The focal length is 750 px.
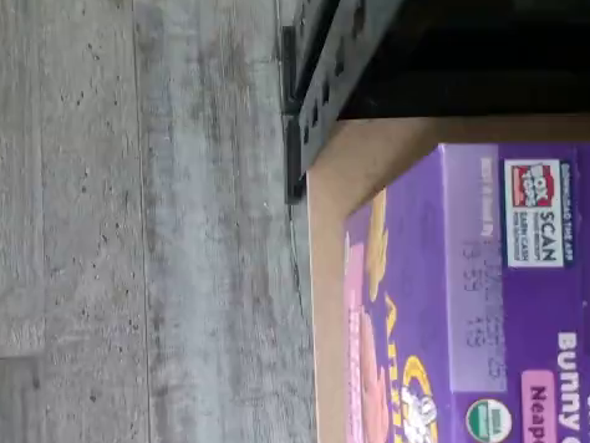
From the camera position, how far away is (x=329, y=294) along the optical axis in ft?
1.214

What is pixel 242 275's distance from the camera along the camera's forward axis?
0.440 meters

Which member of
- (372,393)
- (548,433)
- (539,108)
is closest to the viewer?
(548,433)

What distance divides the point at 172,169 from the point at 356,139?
0.399 ft

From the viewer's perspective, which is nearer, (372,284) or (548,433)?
(548,433)

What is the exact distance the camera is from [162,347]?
0.429 metres

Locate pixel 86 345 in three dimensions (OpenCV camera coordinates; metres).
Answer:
(-0.119, 0.071, 0.425)

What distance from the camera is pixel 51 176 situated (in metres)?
0.435

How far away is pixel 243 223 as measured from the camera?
1.455 feet

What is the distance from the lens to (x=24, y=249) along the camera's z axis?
0.428m

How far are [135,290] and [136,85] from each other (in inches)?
4.80

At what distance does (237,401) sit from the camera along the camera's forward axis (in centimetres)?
43.0

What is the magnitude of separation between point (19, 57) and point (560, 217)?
14.21 inches

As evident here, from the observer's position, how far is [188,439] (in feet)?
1.393

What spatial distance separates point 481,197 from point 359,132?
211 mm

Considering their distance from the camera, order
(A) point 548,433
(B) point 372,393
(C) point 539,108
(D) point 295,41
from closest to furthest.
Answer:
(A) point 548,433 < (B) point 372,393 < (C) point 539,108 < (D) point 295,41

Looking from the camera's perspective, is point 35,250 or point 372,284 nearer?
point 372,284

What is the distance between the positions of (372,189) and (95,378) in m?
0.191

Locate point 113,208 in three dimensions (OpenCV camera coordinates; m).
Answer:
(-0.106, -0.008, 0.437)

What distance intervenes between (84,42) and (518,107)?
0.824 feet

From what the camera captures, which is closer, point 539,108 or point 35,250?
point 539,108

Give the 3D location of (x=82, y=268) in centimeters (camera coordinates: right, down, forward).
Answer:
(-12.2, 2.7, 43.0)

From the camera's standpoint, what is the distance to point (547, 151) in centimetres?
17.6
